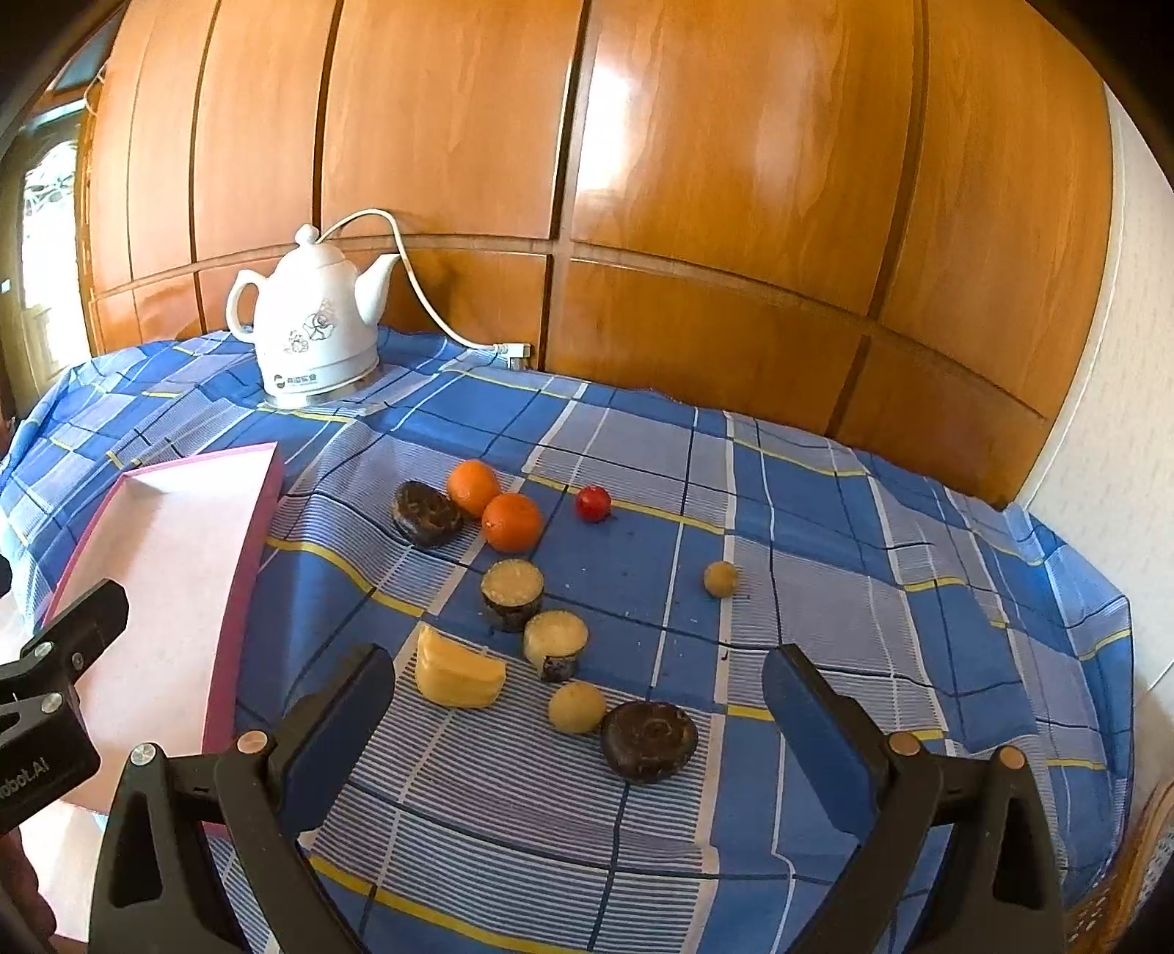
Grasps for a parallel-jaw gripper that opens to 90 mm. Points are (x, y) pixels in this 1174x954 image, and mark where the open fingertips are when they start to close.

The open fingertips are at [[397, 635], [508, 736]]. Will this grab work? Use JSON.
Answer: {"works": true}

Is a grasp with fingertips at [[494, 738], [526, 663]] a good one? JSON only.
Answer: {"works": false, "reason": "slips"}

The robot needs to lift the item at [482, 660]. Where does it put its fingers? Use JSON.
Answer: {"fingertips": [[439, 725], [473, 647]]}

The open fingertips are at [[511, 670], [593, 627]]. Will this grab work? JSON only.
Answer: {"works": true}

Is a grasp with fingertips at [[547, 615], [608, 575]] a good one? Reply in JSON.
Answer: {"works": false, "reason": "finger_hits_object"}

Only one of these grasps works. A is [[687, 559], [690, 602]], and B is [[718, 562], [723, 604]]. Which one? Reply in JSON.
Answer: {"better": "B", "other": "misses"}

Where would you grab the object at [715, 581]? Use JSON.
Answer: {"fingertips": [[685, 566], [754, 598]]}

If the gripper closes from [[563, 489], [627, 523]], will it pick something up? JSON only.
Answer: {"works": true}

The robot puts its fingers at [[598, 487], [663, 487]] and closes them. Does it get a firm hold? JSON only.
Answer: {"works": false, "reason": "misses"}

